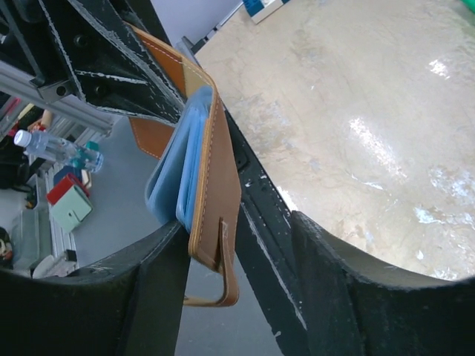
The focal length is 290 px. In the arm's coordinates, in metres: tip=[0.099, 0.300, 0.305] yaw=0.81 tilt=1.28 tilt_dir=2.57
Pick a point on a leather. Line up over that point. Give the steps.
Leather: at (218, 188)
Where the gripper would land: (240, 217)
Error right in the picture ~ 0.002 m
Error up in the picture ~ 0.009 m
Picture right, in the arm's axes = (cos(yaw), sin(yaw)) = (cos(0.81), sin(0.81)) = (0.689, 0.724)
Picture up, in the arm's axes = (-sin(yaw), cos(yaw)) = (-0.724, 0.689)
Move = error right * picture right + error up * picture up = 0.002 * (0.689, 0.724) + 0.009 * (-0.724, 0.689) = (-0.005, 0.008) m
Target = tip + move = (0.099, 0.300) + (-0.005, 0.008) = (0.094, 0.308) m
Length of the move = sqrt((-0.005)**2 + 0.008**2) = 0.009 m
Lined up before moving (within 0.02 m)? 0.009 < 0.02, so yes
